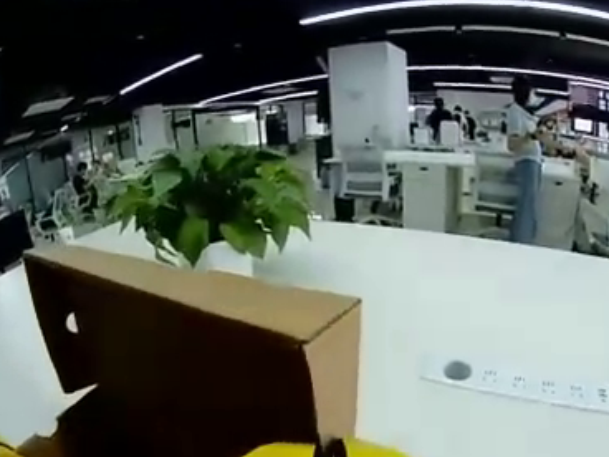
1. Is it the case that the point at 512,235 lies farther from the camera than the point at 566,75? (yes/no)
No.
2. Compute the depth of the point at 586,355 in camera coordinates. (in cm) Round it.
37 cm.
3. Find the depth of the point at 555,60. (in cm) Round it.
434 cm.
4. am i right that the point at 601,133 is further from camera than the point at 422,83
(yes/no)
No.
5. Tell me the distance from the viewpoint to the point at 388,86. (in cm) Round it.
495 cm.
